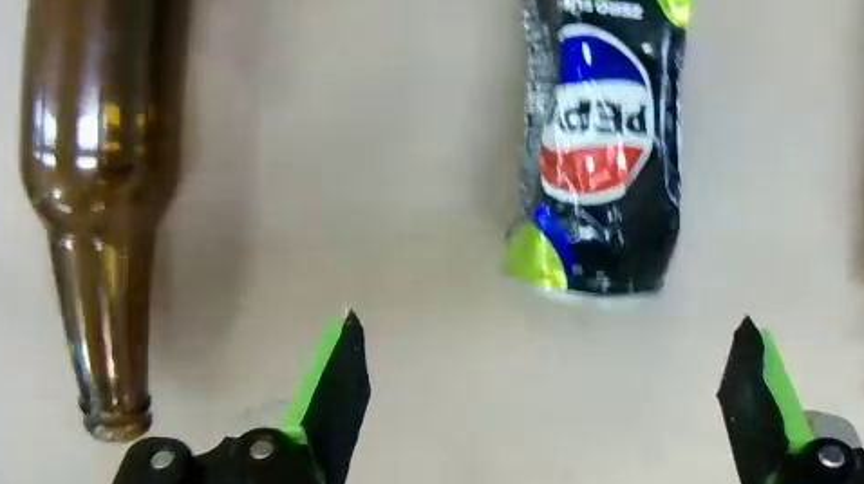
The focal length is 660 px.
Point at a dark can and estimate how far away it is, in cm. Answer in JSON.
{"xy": [608, 100], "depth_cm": 17.6}
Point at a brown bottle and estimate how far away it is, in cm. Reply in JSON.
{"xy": [107, 82], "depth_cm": 15.9}
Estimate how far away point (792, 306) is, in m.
0.247
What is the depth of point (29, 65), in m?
0.156
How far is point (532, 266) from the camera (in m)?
0.184
